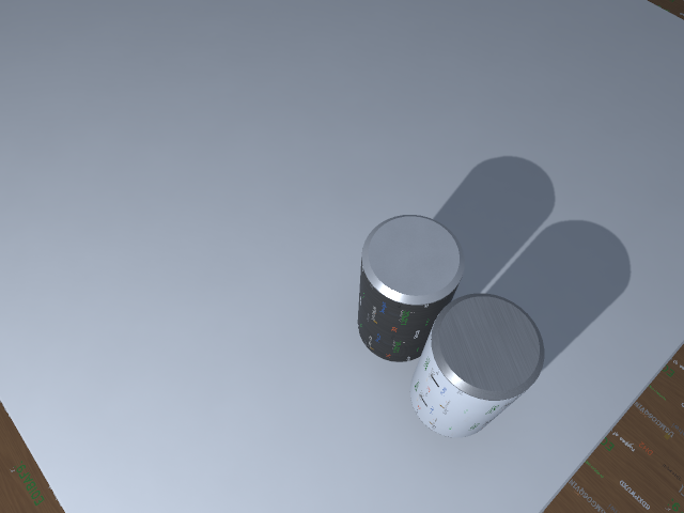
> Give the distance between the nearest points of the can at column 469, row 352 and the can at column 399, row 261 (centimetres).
roughly 0.5 cm
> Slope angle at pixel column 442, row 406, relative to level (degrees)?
roughly 90 deg
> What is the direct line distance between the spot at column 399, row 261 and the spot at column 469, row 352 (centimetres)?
roughly 7.0 cm
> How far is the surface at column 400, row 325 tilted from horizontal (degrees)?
roughly 90 deg
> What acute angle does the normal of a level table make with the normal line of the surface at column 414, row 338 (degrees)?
roughly 90 deg
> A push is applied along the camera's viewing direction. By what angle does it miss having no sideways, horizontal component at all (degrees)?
roughly 29 deg
